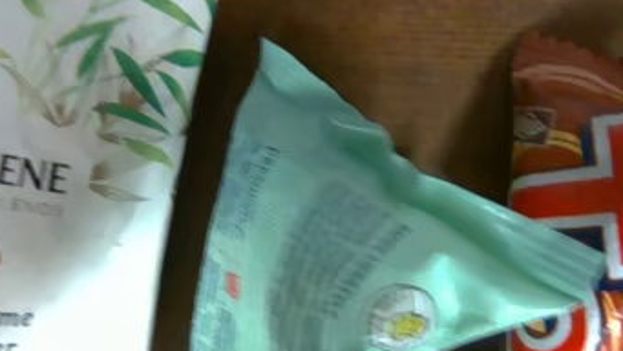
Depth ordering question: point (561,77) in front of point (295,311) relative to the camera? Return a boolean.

False

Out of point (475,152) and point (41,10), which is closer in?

Point (41,10).

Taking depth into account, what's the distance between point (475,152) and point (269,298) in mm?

71 mm.

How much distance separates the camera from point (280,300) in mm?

105 mm.

